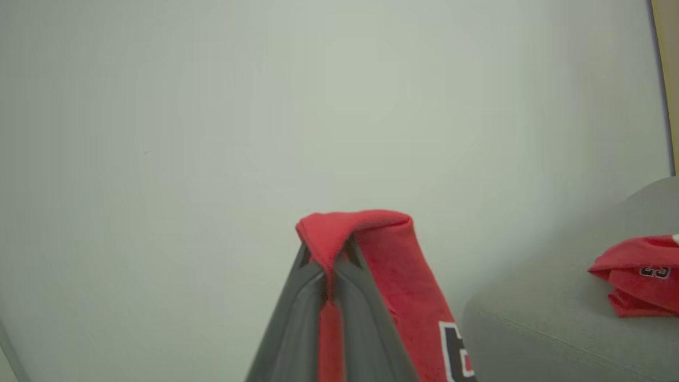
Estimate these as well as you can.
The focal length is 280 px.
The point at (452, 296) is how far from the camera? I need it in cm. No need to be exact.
Depth: 93 centimeters.
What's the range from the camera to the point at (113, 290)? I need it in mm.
Approximately 621 millimeters.
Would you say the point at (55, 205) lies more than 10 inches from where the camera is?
yes
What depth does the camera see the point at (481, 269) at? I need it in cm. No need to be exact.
The depth is 98 centimeters.
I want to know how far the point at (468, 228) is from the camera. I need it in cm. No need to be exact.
96 centimeters from the camera.
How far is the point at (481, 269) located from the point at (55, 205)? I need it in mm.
~1241 millimeters
